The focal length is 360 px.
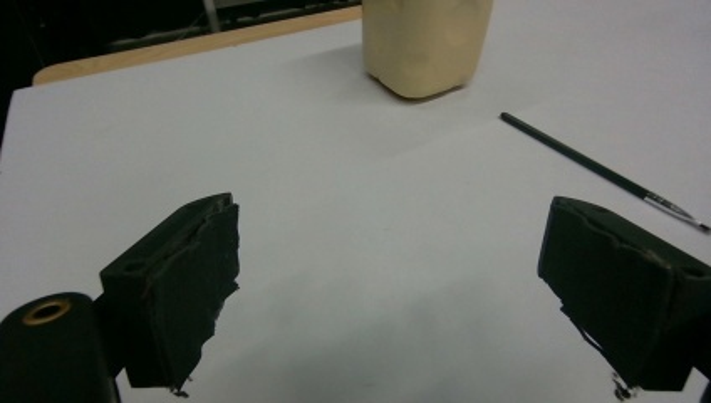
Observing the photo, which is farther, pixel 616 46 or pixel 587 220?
pixel 616 46

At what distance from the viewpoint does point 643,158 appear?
25.6 centimetres

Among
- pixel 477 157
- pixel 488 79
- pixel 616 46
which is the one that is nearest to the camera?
pixel 477 157

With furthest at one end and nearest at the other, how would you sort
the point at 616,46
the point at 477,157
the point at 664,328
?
the point at 616,46 → the point at 477,157 → the point at 664,328

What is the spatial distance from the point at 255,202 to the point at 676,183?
0.274m

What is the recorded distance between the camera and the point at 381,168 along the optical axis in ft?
0.806

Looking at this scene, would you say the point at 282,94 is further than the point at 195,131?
Yes

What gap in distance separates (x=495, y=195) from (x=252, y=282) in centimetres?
15.5

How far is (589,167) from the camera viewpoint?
0.808 ft

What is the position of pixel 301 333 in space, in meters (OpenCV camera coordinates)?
(-0.024, 0.061, 0.166)

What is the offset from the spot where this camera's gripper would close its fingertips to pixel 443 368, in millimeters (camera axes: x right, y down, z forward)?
(28, 66, 44)

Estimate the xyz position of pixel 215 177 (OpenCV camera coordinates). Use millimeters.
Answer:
(-91, -16, 238)

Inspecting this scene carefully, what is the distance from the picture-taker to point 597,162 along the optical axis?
0.252 meters

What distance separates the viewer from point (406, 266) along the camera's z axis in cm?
19.2

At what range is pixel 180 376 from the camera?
66mm

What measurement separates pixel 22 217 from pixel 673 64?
1.808 ft

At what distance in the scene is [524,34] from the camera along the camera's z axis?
1.325 feet

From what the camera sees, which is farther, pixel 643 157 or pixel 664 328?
pixel 643 157

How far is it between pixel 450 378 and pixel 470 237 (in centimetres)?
8.0

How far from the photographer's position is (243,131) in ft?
0.897

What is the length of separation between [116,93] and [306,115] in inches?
6.65

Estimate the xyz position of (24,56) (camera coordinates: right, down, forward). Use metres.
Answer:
(-0.936, -0.411, 1.026)

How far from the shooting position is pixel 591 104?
30.4 cm

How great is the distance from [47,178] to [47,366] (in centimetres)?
24.7

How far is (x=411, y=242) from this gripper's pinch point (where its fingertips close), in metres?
0.094

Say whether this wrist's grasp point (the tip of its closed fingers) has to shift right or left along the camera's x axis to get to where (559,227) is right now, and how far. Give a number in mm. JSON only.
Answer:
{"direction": "right", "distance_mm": 37}

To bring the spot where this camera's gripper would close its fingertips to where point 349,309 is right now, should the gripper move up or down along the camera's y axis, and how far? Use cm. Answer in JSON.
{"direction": "down", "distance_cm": 4.6}
